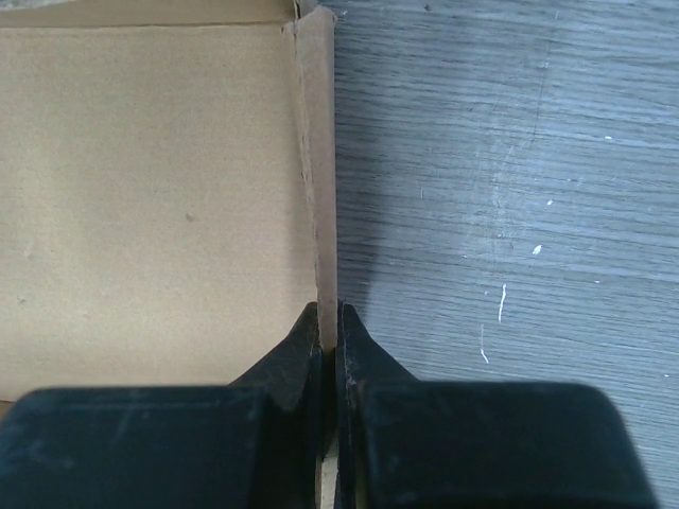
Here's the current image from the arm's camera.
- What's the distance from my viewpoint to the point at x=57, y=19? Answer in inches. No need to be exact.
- 5 in
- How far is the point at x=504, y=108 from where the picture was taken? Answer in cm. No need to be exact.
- 13 cm
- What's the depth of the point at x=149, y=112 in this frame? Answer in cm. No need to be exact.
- 14 cm
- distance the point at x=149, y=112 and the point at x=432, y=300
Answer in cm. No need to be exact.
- 12 cm
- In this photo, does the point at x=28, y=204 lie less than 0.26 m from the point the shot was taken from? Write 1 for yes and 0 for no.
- 1
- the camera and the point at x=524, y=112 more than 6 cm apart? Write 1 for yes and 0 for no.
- 1
